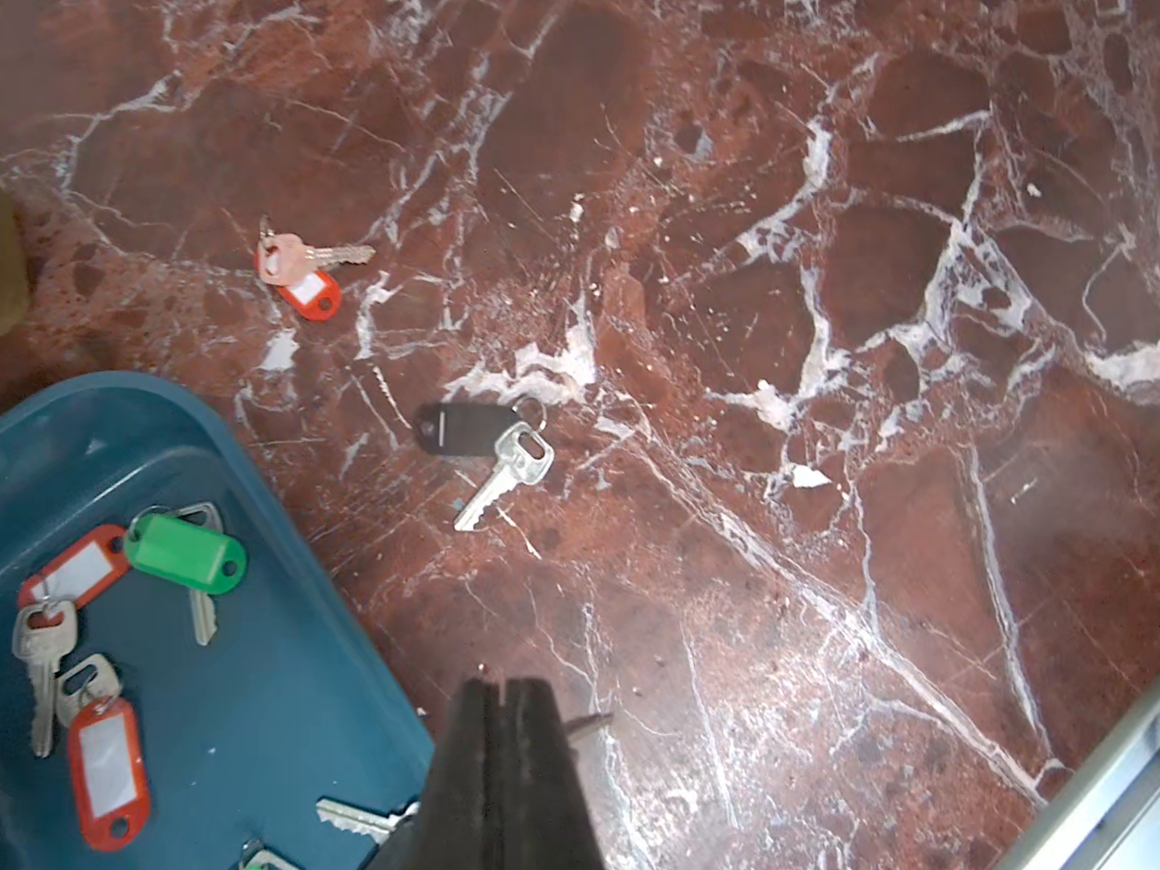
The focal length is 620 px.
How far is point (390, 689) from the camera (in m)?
0.198
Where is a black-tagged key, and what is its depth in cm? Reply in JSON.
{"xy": [454, 427], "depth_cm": 28.1}
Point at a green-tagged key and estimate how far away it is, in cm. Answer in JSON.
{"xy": [177, 551], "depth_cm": 25.3}
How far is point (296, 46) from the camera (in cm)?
33.2
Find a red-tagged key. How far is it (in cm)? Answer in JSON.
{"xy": [110, 777], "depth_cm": 23.4}
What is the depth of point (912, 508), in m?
0.281
